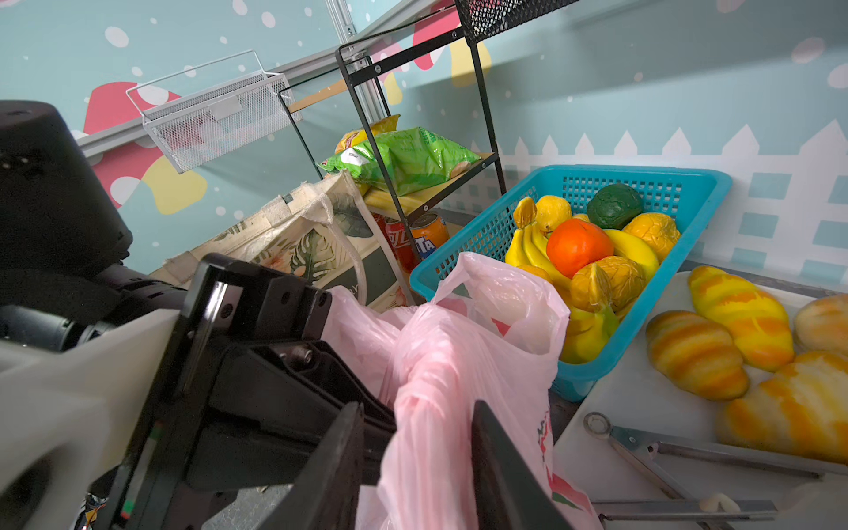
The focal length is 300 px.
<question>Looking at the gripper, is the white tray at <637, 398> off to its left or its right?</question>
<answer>Right</answer>
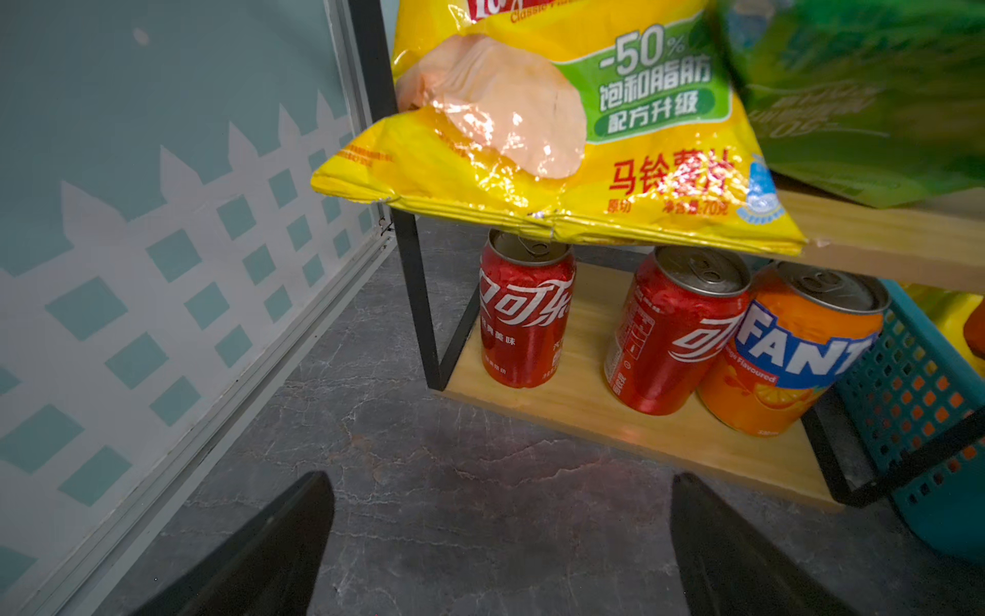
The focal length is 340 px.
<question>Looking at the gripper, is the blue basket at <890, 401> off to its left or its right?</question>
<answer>Right</answer>
